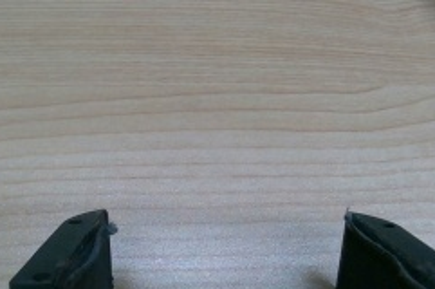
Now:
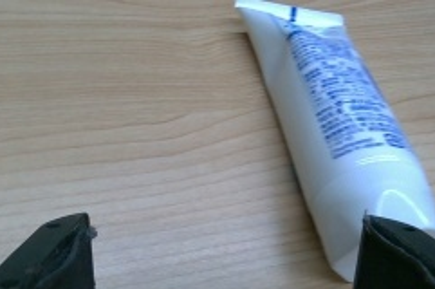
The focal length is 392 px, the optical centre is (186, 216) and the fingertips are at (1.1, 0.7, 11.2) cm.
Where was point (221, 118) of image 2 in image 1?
[429, 94]
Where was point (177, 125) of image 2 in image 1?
[374, 97]
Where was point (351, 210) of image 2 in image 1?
out of view
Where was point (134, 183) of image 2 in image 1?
[322, 158]
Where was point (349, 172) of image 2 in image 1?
out of view
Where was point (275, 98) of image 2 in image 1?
out of view
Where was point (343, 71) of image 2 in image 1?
out of view
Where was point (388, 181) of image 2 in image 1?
out of view
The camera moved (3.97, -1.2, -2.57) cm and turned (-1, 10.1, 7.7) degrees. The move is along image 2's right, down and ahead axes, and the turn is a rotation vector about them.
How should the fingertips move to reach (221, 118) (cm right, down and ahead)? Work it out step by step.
Match in image 1: (429, 94)
Lens distortion: small
Corrected for the turn = (429, 94) rotated by (1, -10.1, -7.7) degrees = (326, 72)
Disparity in x = 326 - 221 = 105 px
Pixels from centre = 326 - 186 = 140 px
Depth = (focal length · move right - pixels from centre · move ahead) / disparity = (392 · 3.97 - 140 · (-2.57)) / 105 = (1556.24 - (-359.8)) / 105 = 1916.04 / 105 = 18.2 cm
Right of the camera = (x - centre x) · depth / focal length = (221 - 186) · 18.2 / 392 = 1.6 cm
Down from the camera = (y - centre y) · depth / focal length = (118 - 216) · 18.2 / 392 = -4.5 cm
From the fingertips = (right, down, depth) - fingertips = (1.6, -4.5, 18.2) - (1.1, 0.7, 11.2) = (0.5, -5.2, 7.0) cm
Is that point where the fingertips would close? no
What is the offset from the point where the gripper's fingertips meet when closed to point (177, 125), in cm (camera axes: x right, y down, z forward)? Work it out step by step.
Match in image 1: (374, 97)
Lens distortion: small
Corrected for the turn = (374, 97) rotated by (1, -10.1, -7.7) degrees = (279, 79)
Disparity in x = 279 - 177 = 102 px
Pixels from centre = 279 - 186 = 93 px
Depth = (focal length · move right - pixels from centre · move ahead) / disparity = (392 · 3.97 - 93 · (-2.57)) / 102 = (1556.24 - (-239.01)) / 102 = 1795.25 / 102 = 17.6 cm
Right of the camera = (x - centre x) · depth / focal length = (177 - 186) · 17.6 / 392 = -0.4 cm
Down from the camera = (y - centre y) · depth / focal length = (125 - 216) · 17.6 / 392 = -4.1 cm
From the fingertips = (right, down, depth) - fingertips = (-0.4, -4.1, 17.6) - (1.1, 0.7, 11.2) = (-1.5, -4.8, 6.4) cm
Is that point where the fingertips would close? no
